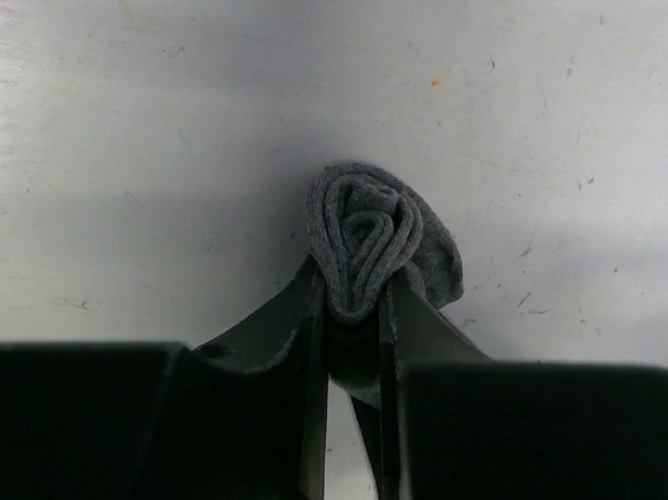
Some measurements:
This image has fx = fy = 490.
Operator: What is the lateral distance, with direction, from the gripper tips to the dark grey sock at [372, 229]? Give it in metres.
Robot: 0.004m to the right.
